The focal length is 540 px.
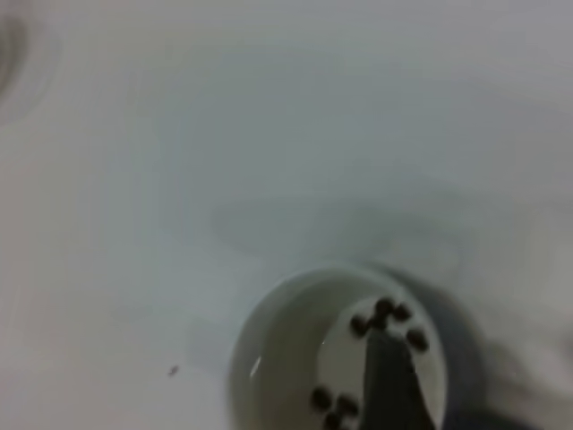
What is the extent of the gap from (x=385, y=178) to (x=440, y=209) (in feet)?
0.111

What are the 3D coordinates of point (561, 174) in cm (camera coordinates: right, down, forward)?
(13.2, -2.1, 26.0)

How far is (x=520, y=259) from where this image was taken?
257mm

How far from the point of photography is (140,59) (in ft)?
1.279

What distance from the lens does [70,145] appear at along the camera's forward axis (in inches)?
15.71

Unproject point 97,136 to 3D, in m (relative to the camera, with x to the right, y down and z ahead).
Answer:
(-0.131, -0.059, 0.390)

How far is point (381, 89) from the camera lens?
31.0 cm

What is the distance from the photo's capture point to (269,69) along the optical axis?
0.345m

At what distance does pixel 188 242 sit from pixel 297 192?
0.076 metres

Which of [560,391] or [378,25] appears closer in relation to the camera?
[560,391]

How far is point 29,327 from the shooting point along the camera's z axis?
373mm

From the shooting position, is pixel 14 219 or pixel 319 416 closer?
pixel 319 416

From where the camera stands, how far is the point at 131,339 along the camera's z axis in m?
0.335

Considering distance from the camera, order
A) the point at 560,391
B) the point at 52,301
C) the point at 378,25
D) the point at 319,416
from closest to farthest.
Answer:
1. the point at 560,391
2. the point at 319,416
3. the point at 378,25
4. the point at 52,301

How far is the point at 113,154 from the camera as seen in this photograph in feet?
1.244

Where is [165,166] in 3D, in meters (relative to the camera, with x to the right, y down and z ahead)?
(-0.076, -0.035, 0.358)

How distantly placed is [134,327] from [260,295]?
0.087 m

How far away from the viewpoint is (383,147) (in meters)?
0.300

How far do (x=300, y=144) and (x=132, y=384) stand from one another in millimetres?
174

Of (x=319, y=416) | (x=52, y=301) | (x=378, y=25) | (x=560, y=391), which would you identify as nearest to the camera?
(x=560, y=391)

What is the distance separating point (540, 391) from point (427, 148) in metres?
0.128

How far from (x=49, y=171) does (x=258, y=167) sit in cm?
17.2
